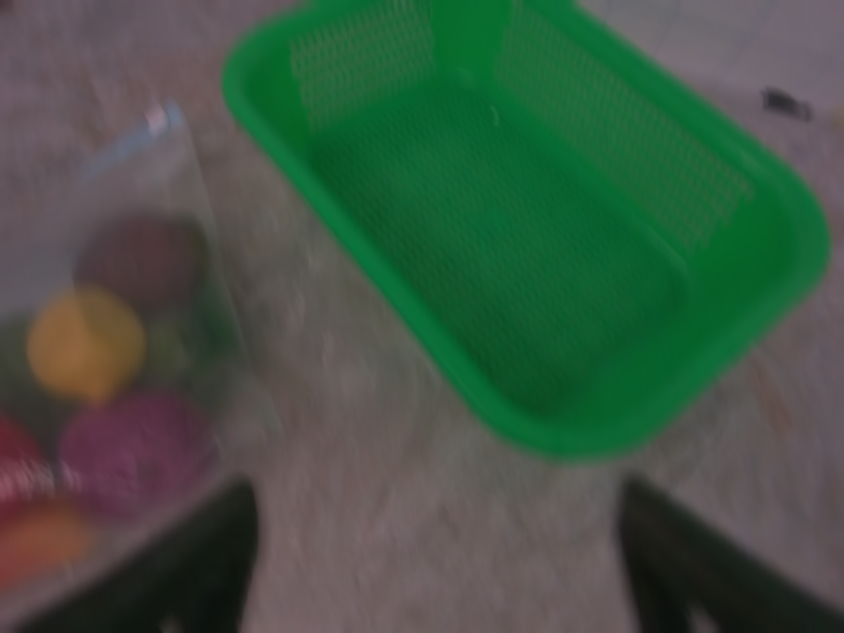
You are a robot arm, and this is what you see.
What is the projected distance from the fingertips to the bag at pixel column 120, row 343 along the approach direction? 18.2 centimeters
